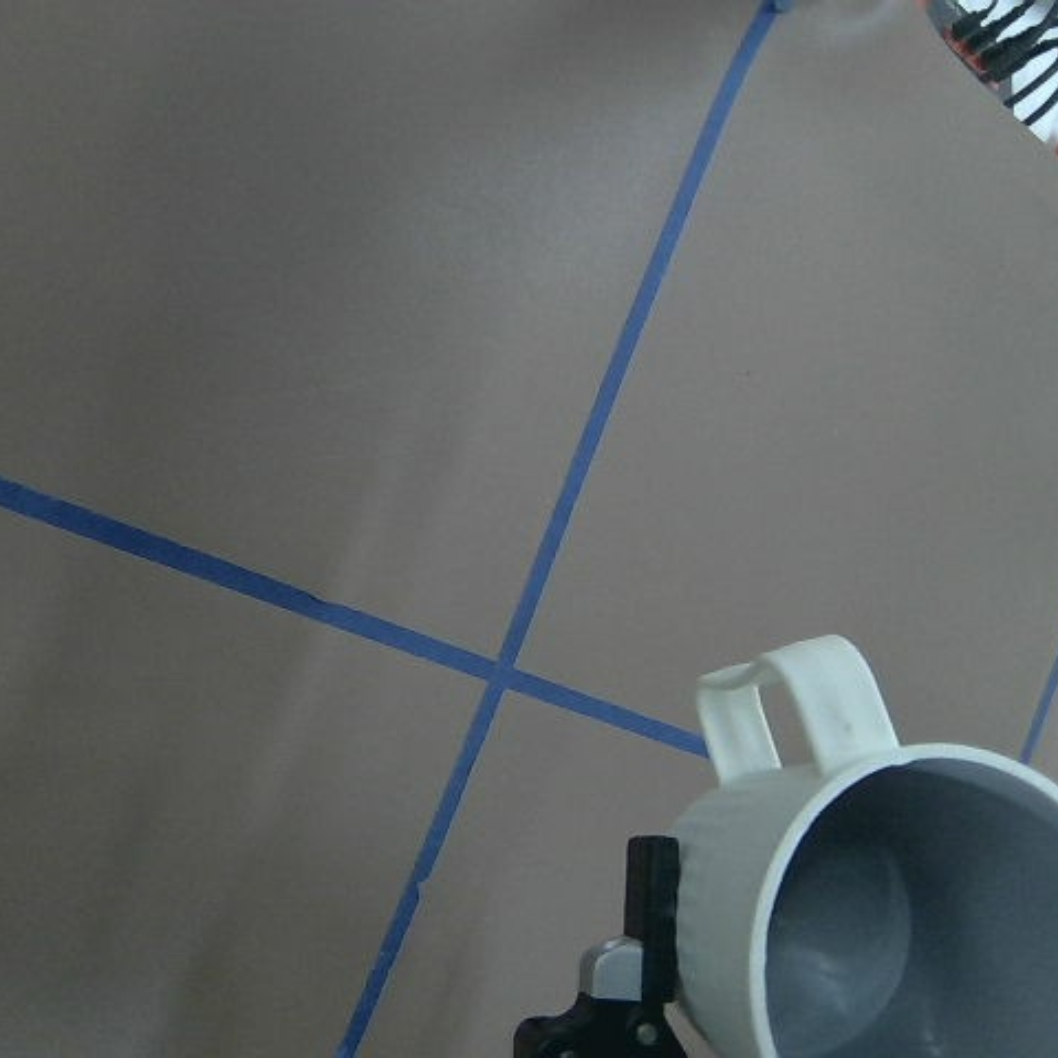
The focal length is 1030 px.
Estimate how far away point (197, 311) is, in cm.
39.2
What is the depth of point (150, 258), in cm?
38.2
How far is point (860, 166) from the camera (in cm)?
53.5
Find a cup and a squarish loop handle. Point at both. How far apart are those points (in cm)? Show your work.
Cup: pixel (893, 902), depth ≈ 27.2 cm
Squarish loop handle: pixel (829, 682), depth ≈ 24.7 cm
Gap in the image plane ≈ 6.7 cm
Depth gap = 27.2 − 24.7 = 2.5 cm
Distance = √(gap in the image plane² + depth gap²) = √(6.7² + 2.5²) = 7.2 cm
